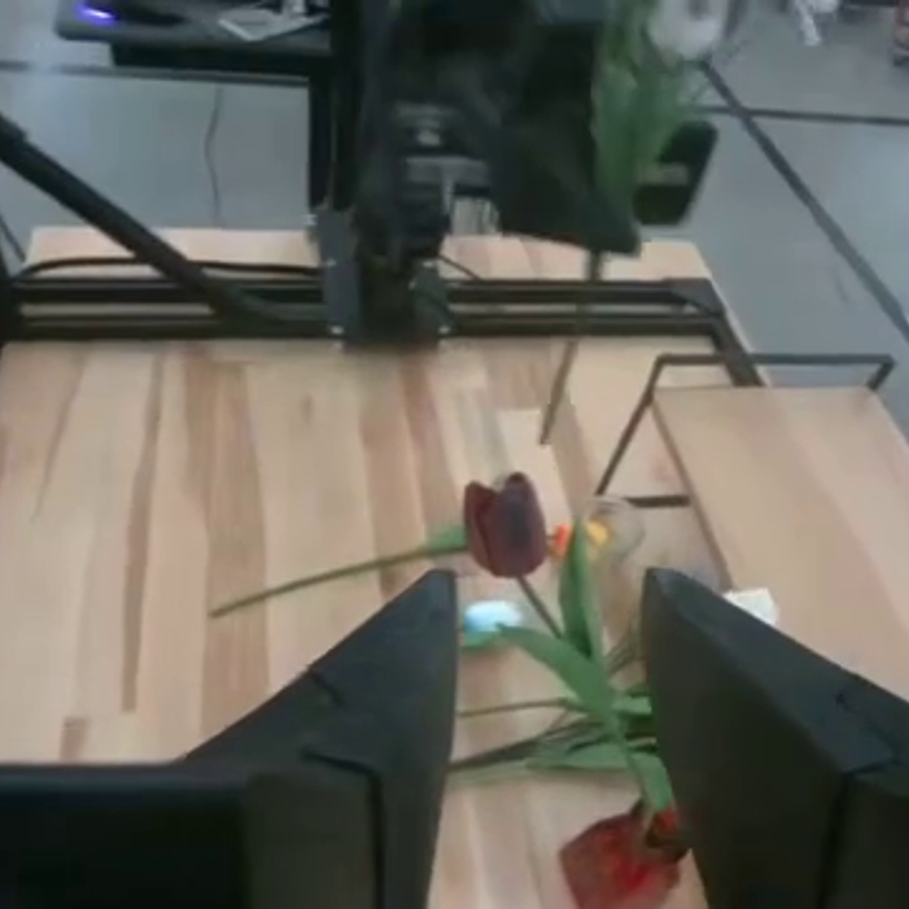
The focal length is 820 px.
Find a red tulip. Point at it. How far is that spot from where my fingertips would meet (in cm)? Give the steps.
Where the fingertips would meet: at (551, 597), depth ≈ 10.9 cm
Red tulip: at (508, 526), depth ≈ 36.2 cm
Forward = object depth - fingertip depth = 36.2 - 10.9 = 25.3 cm
Right of the fingertips ≈ 0.6 cm
Down from the fingertips ≈ 1.2 cm
Total distance = √(forward² + right² + down²) = √(25.3² + 0.6² + 1.2²) = 25.3 cm
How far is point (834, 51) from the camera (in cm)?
382.2
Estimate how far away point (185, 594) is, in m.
0.62
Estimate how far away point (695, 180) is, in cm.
46.6
